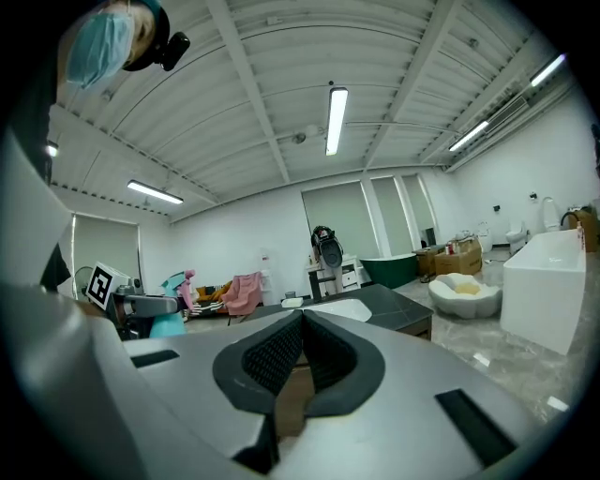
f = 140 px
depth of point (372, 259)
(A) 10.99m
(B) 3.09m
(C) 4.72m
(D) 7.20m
(B)
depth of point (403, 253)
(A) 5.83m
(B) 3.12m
(B)
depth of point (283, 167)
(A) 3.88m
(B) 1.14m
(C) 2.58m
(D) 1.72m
(C)
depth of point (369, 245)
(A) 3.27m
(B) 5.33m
(A)
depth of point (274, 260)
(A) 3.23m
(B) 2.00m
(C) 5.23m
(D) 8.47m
(A)
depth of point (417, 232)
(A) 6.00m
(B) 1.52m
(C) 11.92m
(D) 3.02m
(D)
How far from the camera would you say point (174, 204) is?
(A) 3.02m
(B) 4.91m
(A)
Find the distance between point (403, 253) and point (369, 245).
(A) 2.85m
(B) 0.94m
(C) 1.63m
(B)
